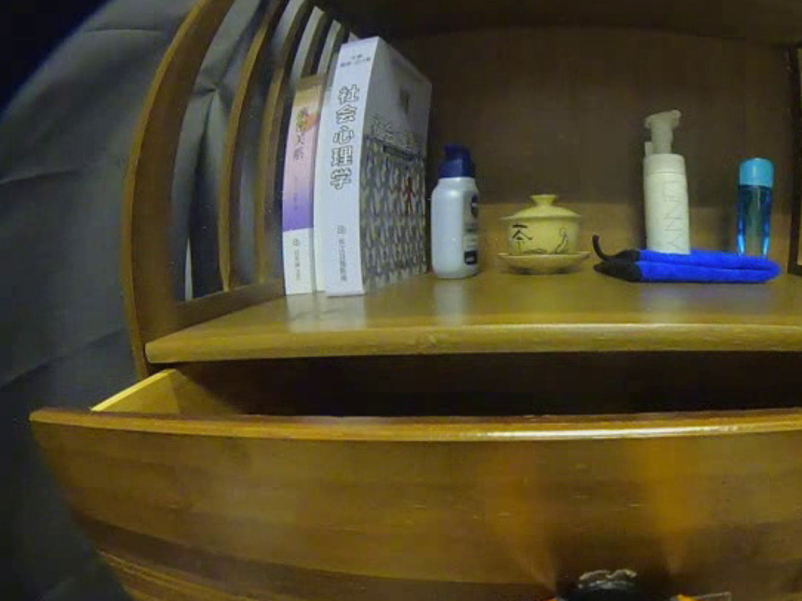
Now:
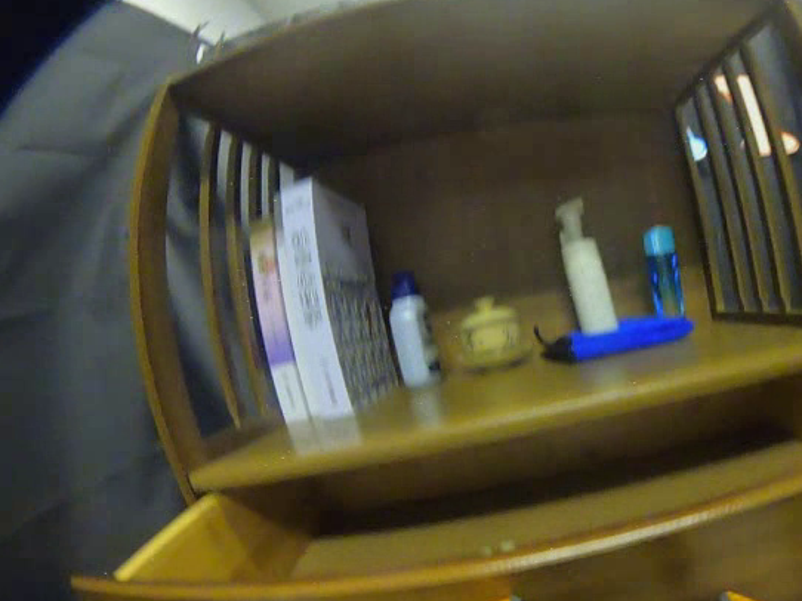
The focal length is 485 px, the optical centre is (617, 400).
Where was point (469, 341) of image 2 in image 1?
[518, 235]
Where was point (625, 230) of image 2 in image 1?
[719, 157]
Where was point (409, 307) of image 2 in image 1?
[456, 186]
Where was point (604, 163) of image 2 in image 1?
[711, 85]
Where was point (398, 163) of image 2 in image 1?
[489, 54]
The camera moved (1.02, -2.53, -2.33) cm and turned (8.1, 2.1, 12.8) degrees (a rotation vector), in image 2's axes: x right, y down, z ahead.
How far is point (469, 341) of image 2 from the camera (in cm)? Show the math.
Same point in image 1: (518, 235)
Lens distortion: too large to triangulate
Depth ≈ 49.6 cm
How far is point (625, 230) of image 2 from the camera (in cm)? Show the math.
Same point in image 1: (719, 157)
Lens distortion: too large to triangulate
Depth ≈ 61.4 cm
